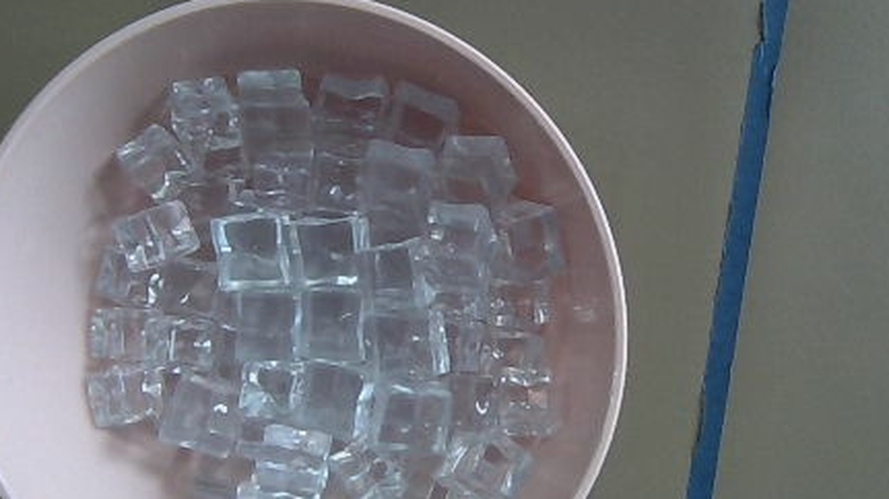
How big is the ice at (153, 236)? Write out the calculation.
Actual span ≈ 2.6 cm
Edges: (121, 249), (190, 222)
Apparent span = √((190 - 121)² + (249 - 222)²) = 74 px
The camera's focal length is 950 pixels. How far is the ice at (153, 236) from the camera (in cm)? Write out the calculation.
Distance from the camera = focal length · actual span / apparent span = 950 · 2.6 / 74 = 33.4 cm
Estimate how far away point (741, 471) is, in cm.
37.8
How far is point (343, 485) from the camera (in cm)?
33.1
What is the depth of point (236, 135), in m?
0.32
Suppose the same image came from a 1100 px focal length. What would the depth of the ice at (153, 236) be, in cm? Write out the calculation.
Distance from the camera = focal length · actual span / apparent span = 1100 · 2.6 / 74 = 38.6 cm
